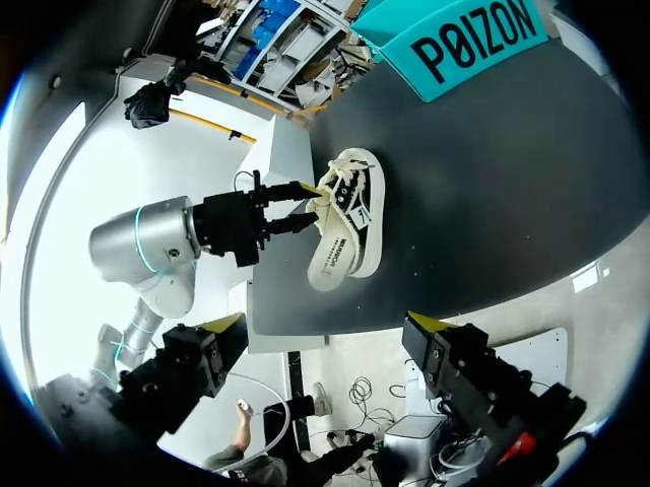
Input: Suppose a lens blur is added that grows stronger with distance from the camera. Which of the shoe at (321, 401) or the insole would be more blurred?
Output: the shoe
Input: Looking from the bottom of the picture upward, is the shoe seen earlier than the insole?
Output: yes
